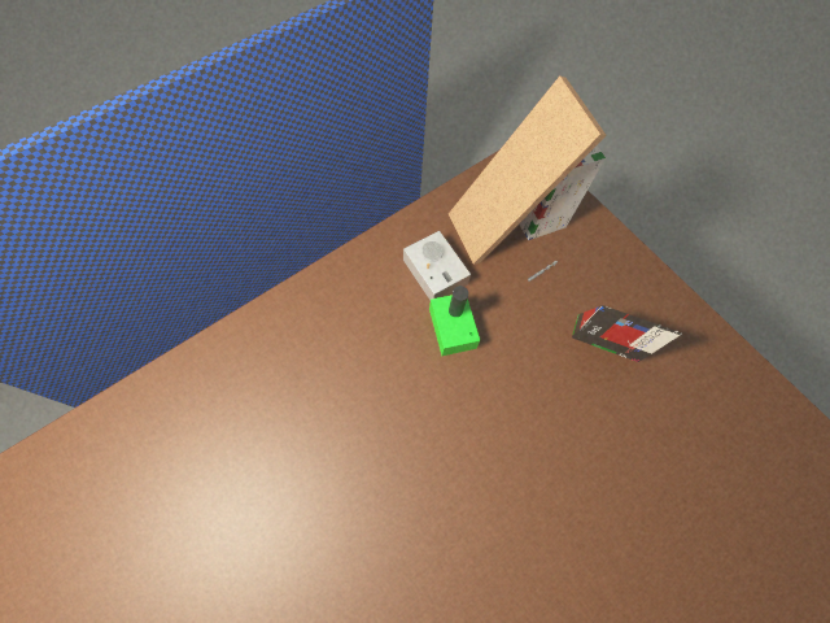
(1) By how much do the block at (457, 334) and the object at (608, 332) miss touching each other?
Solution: 14.1 centimeters
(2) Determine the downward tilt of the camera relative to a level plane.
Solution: 67°
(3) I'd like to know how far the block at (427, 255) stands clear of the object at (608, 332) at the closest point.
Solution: 16.8 centimeters
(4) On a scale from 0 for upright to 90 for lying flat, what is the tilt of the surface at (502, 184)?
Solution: 29°
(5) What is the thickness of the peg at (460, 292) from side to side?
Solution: 2.1 centimeters
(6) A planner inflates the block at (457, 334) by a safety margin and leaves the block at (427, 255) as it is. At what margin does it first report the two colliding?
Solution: 0.7 centimeters
